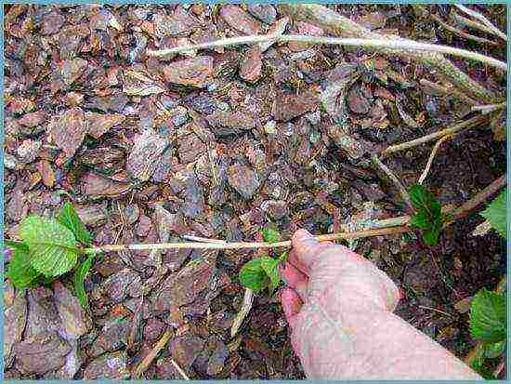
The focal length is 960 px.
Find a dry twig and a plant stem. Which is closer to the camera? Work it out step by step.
Dry twig: pixel (436, 135), depth: about 94.4 cm
Plant stem: pixel (339, 43), depth: about 78.1 cm
Compare the depths: 78.1 < 94.4
Answer: plant stem
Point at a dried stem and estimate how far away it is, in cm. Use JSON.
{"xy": [254, 244], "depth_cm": 87.7}
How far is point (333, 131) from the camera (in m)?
0.966
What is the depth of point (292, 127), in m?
0.965
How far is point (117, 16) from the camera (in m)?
0.979
